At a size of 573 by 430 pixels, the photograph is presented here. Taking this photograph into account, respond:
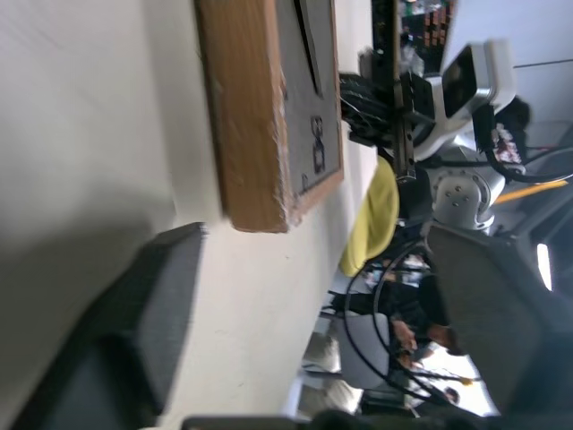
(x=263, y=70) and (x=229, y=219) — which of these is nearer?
(x=263, y=70)

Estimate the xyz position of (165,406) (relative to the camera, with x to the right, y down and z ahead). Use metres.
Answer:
(-0.024, 0.038, 0.071)

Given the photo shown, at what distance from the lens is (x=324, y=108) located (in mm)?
188

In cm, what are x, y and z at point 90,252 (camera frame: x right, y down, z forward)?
(-4.6, 0.9, 8.3)

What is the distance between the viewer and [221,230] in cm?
13.5

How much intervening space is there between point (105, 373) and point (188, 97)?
84 mm

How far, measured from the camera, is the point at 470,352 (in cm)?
8.0

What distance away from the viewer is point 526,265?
0.073m

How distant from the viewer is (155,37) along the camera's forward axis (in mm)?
99

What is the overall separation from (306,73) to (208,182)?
70 mm

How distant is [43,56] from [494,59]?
0.833 ft

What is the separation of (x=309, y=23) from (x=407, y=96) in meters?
0.130

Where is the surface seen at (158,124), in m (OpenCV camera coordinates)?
(-0.037, -0.026, 0.101)

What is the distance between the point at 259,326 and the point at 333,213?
0.186 meters

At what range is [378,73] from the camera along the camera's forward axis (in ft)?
0.906

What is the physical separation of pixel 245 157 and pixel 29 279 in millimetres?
74

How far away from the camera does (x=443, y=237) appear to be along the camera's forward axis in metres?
0.098

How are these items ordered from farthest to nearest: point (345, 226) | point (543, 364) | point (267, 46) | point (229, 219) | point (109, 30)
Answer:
point (345, 226) > point (229, 219) > point (267, 46) > point (109, 30) > point (543, 364)

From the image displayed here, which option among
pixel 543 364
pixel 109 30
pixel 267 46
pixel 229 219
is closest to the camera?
pixel 543 364

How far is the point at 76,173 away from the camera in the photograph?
79 millimetres

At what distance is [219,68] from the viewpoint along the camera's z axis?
0.118 m

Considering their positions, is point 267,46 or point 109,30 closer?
point 109,30

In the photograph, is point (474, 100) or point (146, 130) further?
point (474, 100)
